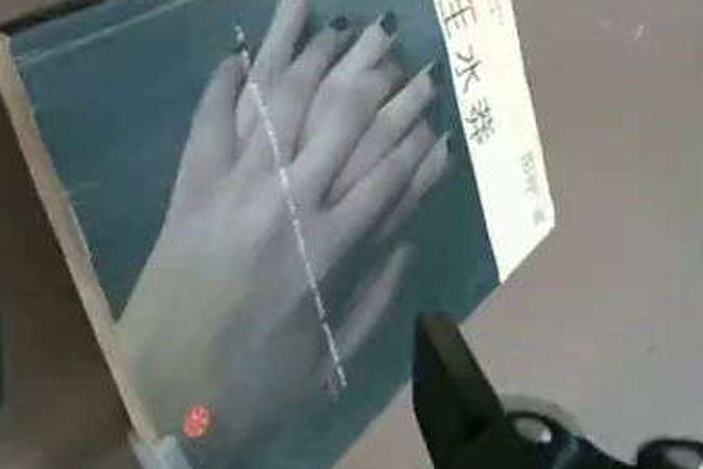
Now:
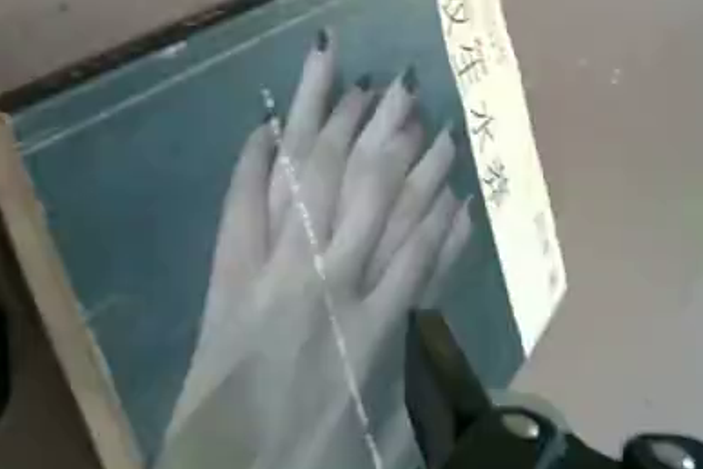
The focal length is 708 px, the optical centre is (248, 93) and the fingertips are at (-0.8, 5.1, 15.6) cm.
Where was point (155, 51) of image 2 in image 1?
out of view
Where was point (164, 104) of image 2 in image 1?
[138, 34]
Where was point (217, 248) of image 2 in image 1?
[184, 153]
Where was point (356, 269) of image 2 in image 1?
[321, 184]
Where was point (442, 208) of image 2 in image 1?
[417, 139]
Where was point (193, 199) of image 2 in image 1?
[164, 112]
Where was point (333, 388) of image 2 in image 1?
[292, 281]
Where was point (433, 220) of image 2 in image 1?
[406, 150]
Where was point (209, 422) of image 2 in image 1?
[170, 289]
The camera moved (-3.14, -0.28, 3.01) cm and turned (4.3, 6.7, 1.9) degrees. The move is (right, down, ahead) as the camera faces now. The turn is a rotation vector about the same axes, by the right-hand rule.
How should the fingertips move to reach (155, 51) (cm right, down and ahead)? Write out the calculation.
Same point in image 1: out of view, so can't triangulate
Depth by eye ≈ 14.4 cm
Right of the camera = (x - centre x) × depth / focal length = (155 - 248) × 14.4 / 708 = -1.9 cm
Down from the camera = (y - centre y) × depth / focal length = (51 - 93) × 14.4 / 708 = -0.9 cm
Offset = (right, down, depth) - fingertips = (-1.9, -0.9, 14.4) - (-0.8, 5.1, 15.6) = (-1.1, -6.0, -1.2) cm
Would closing now pinch that exact spot? no
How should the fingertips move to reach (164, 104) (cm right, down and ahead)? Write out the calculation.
Same point in image 1: (138, 34)
Lens distortion: small
With the camera's turn undone = (138, 34) rotated by (-4.3, -6.7, -1.9) degrees = (51, 92)
Parallax in x = 51 - 164 = -113 px
Pixels from centre = 51 - 248 = -197 px
Depth = (focal length × move right - pixels from centre × move ahead) / parallax = (708 × (-3.14) - (-197) × 3.01) / (-113) = (-2223.12 - (-592.97)) / (-113) = -1630.15 / (-113) = 14.4 cm
Right of the camera = (x - centre x) × depth / focal length = (164 - 248) × 14.4 / 708 = -1.7 cm
Down from the camera = (y - centre y) × depth / focal length = (104 - 93) × 14.4 / 708 = 0.2 cm
Offset = (right, down, depth) - fingertips = (-1.7, 0.2, 14.4) - (-0.8, 5.1, 15.6) = (-0.9, -4.9, -1.2) cm
Would closing now pinch that exact spot? no
